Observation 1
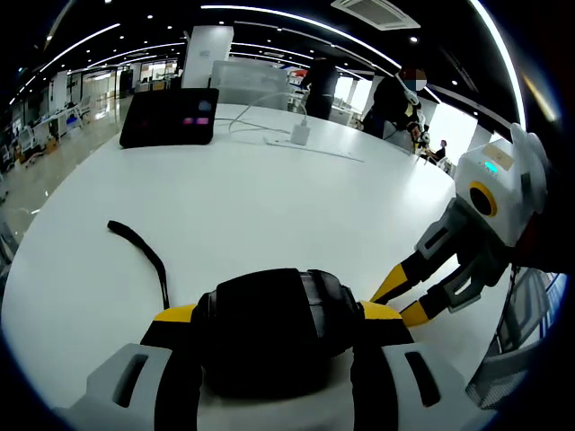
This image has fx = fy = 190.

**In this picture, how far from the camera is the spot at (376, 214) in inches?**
About 12.3 inches from the camera.

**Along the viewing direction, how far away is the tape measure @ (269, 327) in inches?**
I'd estimate 2.4 inches.

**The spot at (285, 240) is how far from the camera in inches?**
It's about 8.5 inches away.

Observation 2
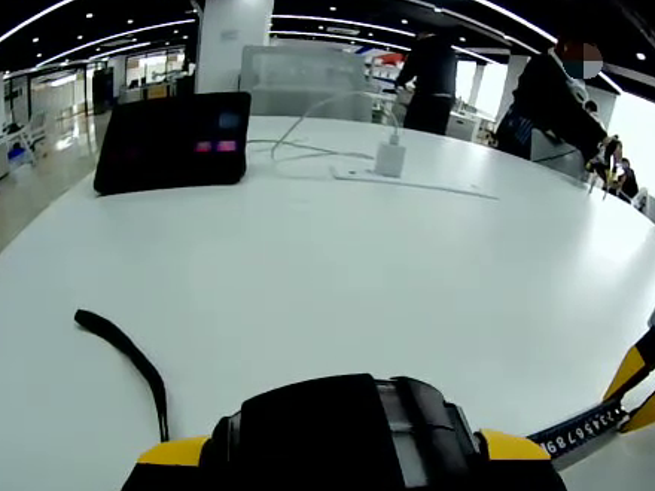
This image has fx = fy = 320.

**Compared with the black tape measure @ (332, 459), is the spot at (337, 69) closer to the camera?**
nope

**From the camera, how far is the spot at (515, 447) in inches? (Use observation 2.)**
The depth is 2.8 inches.

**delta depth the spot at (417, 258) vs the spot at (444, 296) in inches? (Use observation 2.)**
Close to 1.9 inches.

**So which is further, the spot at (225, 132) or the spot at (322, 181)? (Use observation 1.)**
I'd go with the spot at (225, 132).

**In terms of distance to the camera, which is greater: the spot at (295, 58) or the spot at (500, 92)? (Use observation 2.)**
the spot at (500, 92)

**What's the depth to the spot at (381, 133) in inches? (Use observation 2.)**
Somewhere near 35.2 inches.

